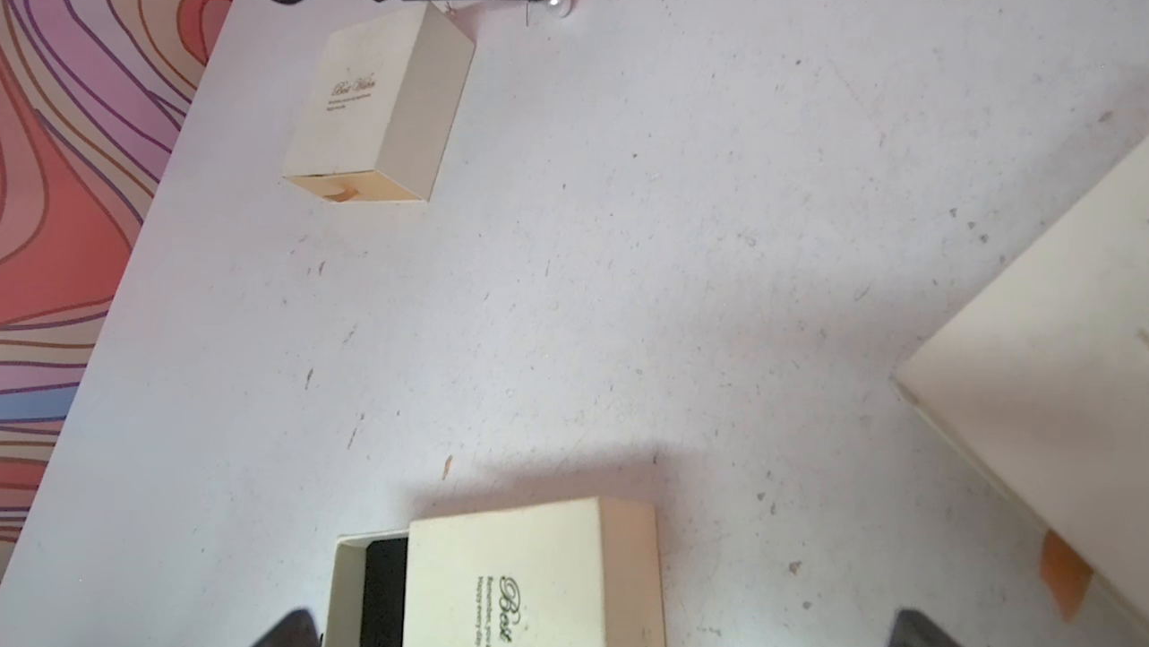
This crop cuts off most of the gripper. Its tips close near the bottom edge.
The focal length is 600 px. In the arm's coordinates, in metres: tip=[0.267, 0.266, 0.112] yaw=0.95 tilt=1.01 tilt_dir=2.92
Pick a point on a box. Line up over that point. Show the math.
Box: at (364, 150)
Spot straight below the gripper: (785, 624)
Gap right in the picture ≈ -0.180 m
Gap up in the picture ≈ 0.198 m
Picture right, in the arm's axes = (cos(yaw), sin(yaw)) = (cos(0.95), sin(0.95)) = (0.582, 0.813)
Picture up, in the arm's axes = (-sin(yaw), cos(yaw)) = (-0.813, 0.582)
Move = gap right · picture right + gap up · picture up = -0.180 · (0.582, 0.813) + 0.198 · (-0.813, 0.582) = (-0.266, -0.031) m
Goal = tip + move = (0.267, 0.266) + (-0.266, -0.031) = (0.001, 0.235) m
Length of the move = √((-0.266)² + (-0.031)²) = 0.268 m
Lined up before the move (within 0.02 m)? 0.268 ≥ 0.02, so no
